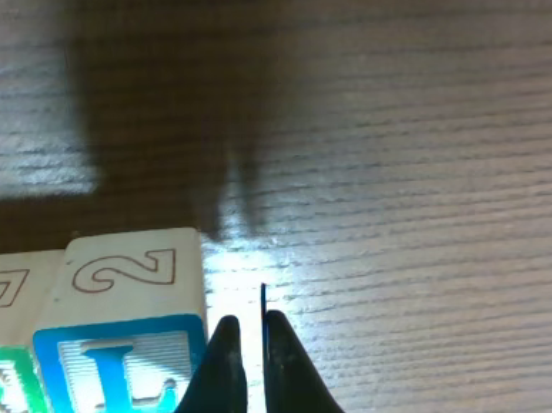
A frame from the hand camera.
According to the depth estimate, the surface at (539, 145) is 0.113 meters from the camera.
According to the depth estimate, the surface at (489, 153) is 0.112 meters from the camera.
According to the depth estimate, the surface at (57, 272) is 0.093 meters from the camera.
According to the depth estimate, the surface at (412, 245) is 0.121 meters from the camera.
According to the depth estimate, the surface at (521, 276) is 0.132 meters from the camera.
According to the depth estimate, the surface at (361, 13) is 0.092 meters from the camera.
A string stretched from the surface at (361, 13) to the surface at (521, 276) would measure 0.086 meters.
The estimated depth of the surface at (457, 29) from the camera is 0.096 meters.
